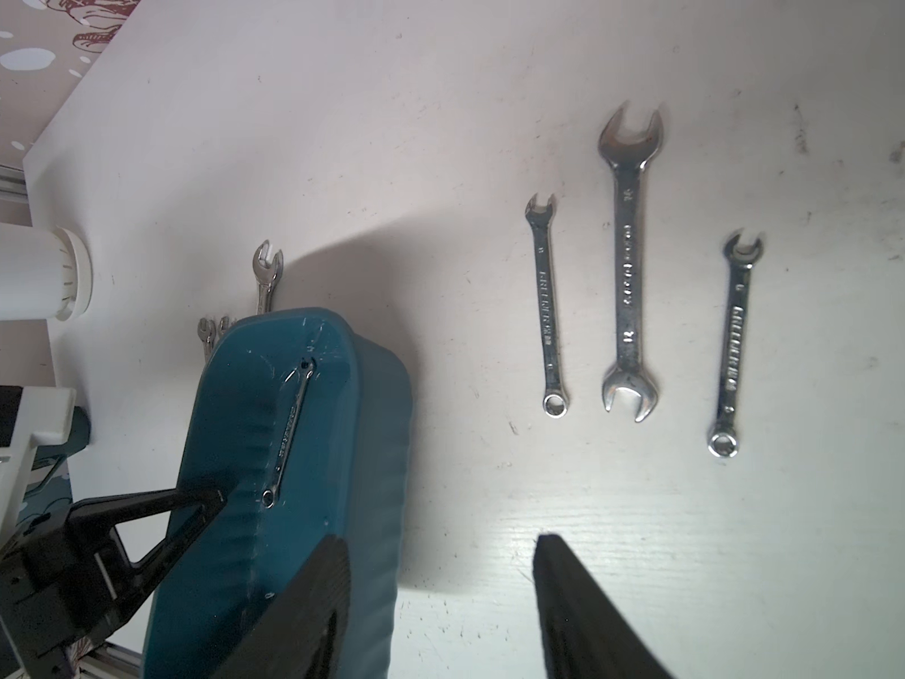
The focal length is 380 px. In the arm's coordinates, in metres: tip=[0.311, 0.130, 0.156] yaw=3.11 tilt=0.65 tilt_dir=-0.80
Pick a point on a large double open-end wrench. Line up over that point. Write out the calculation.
Large double open-end wrench: pixel (626, 154)
Going straight down, the gripper lands at: (561, 422)
Error right in the picture ≈ 0.033 m
Error up in the picture ≈ 0.136 m
Picture right, in the arm's axes = (cos(yaw), sin(yaw)) = (cos(3.11), sin(3.11)) = (-1.000, 0.032)
Picture up, in the arm's axes = (-sin(yaw), cos(yaw)) = (-0.032, -1.000)
Move = error right × picture right + error up × picture up = 0.033 × (-1.000, 0.032) + 0.136 × (-0.032, -1.000) = (-0.037, -0.135) m
Goal = tip + move = (0.311, 0.130) + (-0.037, -0.135) = (0.274, -0.005) m
Distance to move = √((-0.037)² + (-0.135)²) = 0.140 m
Lined up already (within 0.02 m)? 0.140 ≥ 0.02, so no
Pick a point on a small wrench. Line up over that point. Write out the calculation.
Small wrench: pixel (743, 256)
Going straight down, the gripper lands at: (561, 422)
Error right in the picture ≈ 0.083 m
Error up in the picture ≈ 0.084 m
Picture right, in the arm's axes = (cos(yaw), sin(yaw)) = (cos(3.11), sin(3.11)) = (-1.000, 0.032)
Picture up, in the arm's axes = (-sin(yaw), cos(yaw)) = (-0.032, -1.000)
Move = error right × picture right + error up × picture up = 0.083 × (-1.000, 0.032) + 0.084 × (-0.032, -1.000) = (-0.086, -0.081) m
Goal = tip + move = (0.311, 0.130) + (-0.086, -0.081) = (0.225, 0.049) m
Distance to move = √((-0.086)² + (-0.081)²) = 0.118 m
Lined up already (within 0.02 m)? 0.118 ≥ 0.02, so no
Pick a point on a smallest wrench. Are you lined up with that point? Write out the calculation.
Smallest wrench: pixel (306, 369)
Going straight down, the gripper lands at: (561, 422)
Error right in the picture ≈ -0.190 m
Error up in the picture ≈ 0.021 m
Picture right, in the arm's axes = (cos(yaw), sin(yaw)) = (cos(3.11), sin(3.11)) = (-1.000, 0.032)
Picture up, in the arm's axes = (-sin(yaw), cos(yaw)) = (-0.032, -1.000)
Move = error right × picture right + error up × picture up = -0.190 × (-1.000, 0.032) + 0.021 × (-0.032, -1.000) = (0.189, -0.027) m
Goal = tip + move = (0.311, 0.130) + (0.189, -0.027) = (0.500, 0.103) m
Distance to move = √(0.189² + (-0.027)²) = 0.191 m
Lined up (within 0.02 m)? 0.191 ≥ 0.02, so no
